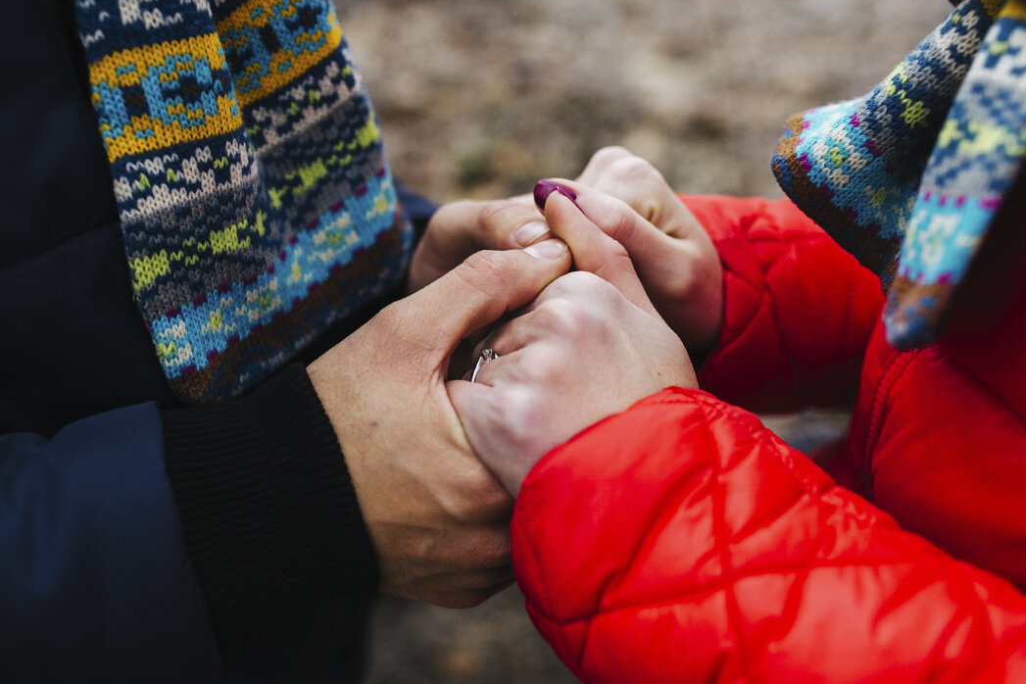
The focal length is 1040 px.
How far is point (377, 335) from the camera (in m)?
0.438
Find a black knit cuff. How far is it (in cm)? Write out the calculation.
Pixel: (266, 505)
Endpoints: (245, 397), (287, 610)
Span in the image = √((287 - 245)² + (610 - 397)²) = 217 px
Actual span ≈ 8.5 cm
Distance = focal length · actual span / span in the image = 1040 · 8.5 / 217 = 40.7 cm
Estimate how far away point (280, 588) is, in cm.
40.3
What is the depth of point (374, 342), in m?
0.437
